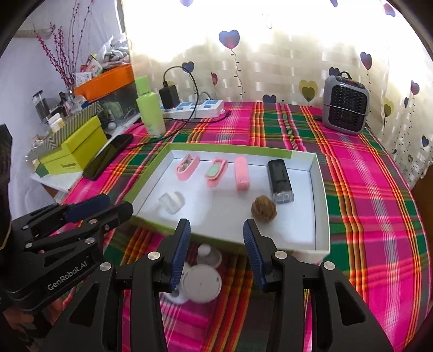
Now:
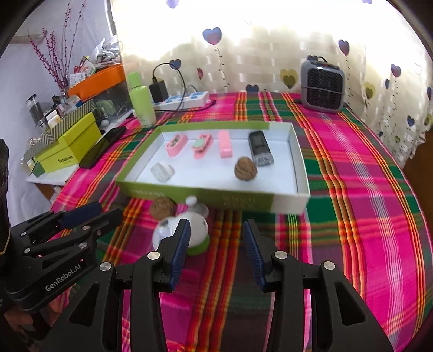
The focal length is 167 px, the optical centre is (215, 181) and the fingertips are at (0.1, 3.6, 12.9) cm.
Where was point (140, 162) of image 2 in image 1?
[147, 184]
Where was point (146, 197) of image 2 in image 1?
[153, 229]
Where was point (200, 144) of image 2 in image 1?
[214, 172]
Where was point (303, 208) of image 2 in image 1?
[320, 259]
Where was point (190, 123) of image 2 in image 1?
[204, 143]
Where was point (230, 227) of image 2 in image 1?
[243, 274]
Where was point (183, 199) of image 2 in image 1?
[194, 246]
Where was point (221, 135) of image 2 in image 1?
[238, 163]
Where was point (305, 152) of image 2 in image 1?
[326, 186]
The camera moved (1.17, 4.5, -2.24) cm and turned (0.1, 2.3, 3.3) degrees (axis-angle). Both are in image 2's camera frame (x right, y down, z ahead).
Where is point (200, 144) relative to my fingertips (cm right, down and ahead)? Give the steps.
Same point in image 1: (214, 172)
Lens distortion: small
With the camera's turn undone = (214, 172) rotated by (-0.1, -2.3, -3.3) degrees = (207, 173)
Shift in y = 173 − 144 = 29 px
Pixels from centre = 173 − 181 = -8 px
Depth = (focal length × move down − pixels from centre × move ahead) / shift = (167 × 4.5 − (-8) × (-2.24)) / 29 = (751.5 − 17.92) / 29 = 733.58 / 29 = 25.3 cm
Right of the camera = (x − centre x) × depth / focal length = (200 − 215) × 25.3 / 167 = -2.3 cm
Down from the camera = (y − centre y) × depth / focal length = (144 − 181) × 25.3 / 167 = -5.6 cm
From the fingertips = (right, down, depth) − fingertips = (-2.3, -5.6, 25.3) − (0.1, 3.6, 12.9) = (-2.4, -9.2, 12.4) cm
If I closed now, would that point be between the fingertips? no
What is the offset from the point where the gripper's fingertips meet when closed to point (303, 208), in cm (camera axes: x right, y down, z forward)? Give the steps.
Same point in image 1: (320, 259)
Lens distortion: too large to triangulate
Depth ≈ 15.5 cm
Right of the camera ≈ 9.2 cm
Down from the camera ≈ 2.8 cm
From the fingertips = (right, down, depth) − fingertips = (9.2, 2.8, 15.5) − (0.1, 3.6, 12.9) = (9.1, -0.8, 2.6) cm
If I closed now, would that point be between the fingertips? no
